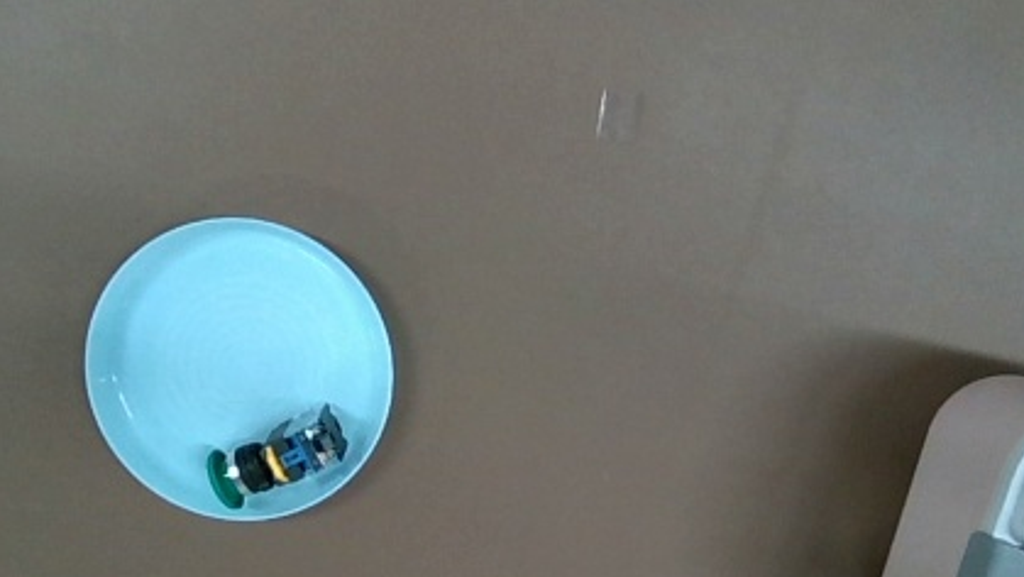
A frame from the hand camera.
- How far from the camera would you say the light blue plate is (centimeters)? Roughly is fine.
- Estimated at 58 cm.
- To pick up the light blue plate, how wide is it across (centimeters)? Roughly is fine.
- Close to 19 cm.
